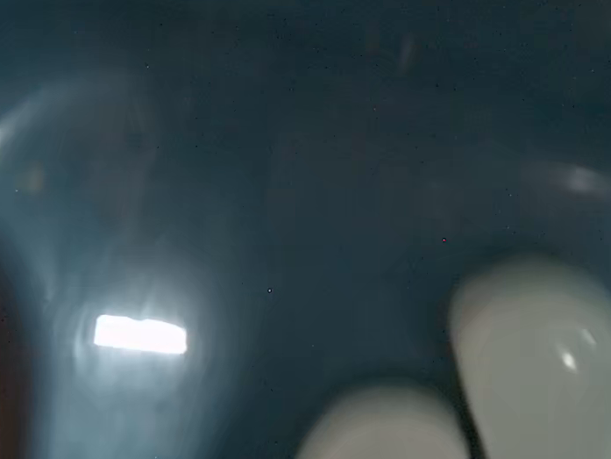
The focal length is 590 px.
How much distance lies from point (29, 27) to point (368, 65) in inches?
1.67

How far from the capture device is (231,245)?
0.08 meters

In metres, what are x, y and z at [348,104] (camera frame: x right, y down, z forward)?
(0.006, -0.015, 0.076)

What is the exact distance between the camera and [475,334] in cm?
7.5

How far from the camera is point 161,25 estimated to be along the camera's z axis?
2.94 inches

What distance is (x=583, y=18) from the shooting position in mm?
70

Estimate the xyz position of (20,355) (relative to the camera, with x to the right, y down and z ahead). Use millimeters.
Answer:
(-43, 18, 92)

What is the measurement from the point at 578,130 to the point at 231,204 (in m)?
0.05

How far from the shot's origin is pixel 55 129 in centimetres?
8.0

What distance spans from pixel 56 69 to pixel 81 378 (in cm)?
4.3

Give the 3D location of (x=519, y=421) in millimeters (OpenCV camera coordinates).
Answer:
(28, 23, 76)

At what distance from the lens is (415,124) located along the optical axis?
7.6 cm

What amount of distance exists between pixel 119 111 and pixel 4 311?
1.36 inches

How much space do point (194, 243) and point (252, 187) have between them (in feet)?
0.04

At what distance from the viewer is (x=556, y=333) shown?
0.239 ft

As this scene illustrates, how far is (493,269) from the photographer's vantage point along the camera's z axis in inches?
3.12

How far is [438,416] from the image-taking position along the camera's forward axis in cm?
7.9

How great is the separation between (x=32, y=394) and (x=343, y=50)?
68 mm
